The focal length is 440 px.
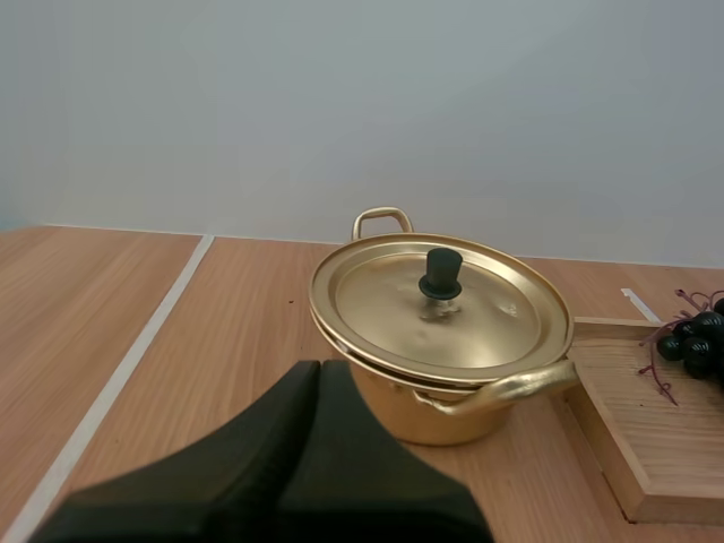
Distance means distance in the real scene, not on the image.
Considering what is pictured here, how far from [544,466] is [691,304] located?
29.7 cm

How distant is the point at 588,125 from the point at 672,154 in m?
0.099

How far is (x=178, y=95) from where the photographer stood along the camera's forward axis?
412 mm

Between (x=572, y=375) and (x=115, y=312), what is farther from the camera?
(x=115, y=312)

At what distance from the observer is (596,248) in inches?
19.91

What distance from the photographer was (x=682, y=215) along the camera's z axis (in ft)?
1.590

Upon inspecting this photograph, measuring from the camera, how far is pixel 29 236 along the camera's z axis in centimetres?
45.6

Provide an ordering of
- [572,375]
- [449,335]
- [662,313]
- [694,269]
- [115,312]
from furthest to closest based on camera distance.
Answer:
1. [694,269]
2. [662,313]
3. [115,312]
4. [449,335]
5. [572,375]

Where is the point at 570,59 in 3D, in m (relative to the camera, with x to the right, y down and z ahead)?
(0.184, -0.193, 0.399)

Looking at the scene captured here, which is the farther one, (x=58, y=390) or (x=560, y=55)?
(x=560, y=55)

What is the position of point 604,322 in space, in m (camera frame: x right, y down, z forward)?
(0.195, 0.044, 0.364)

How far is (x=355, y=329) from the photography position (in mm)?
257

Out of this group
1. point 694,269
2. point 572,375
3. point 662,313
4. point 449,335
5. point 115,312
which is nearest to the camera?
point 572,375

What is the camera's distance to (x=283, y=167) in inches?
17.80

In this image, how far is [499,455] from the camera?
0.272 m

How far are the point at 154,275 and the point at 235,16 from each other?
24.4 centimetres

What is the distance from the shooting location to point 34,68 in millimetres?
398

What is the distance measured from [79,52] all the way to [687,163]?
0.600 meters

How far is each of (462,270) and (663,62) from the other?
29.0 cm

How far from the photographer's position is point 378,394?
0.251 m

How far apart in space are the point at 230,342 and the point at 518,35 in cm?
36.2

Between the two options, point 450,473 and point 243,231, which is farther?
point 243,231

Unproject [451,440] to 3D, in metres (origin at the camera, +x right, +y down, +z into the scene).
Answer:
(0.050, 0.104, 0.267)
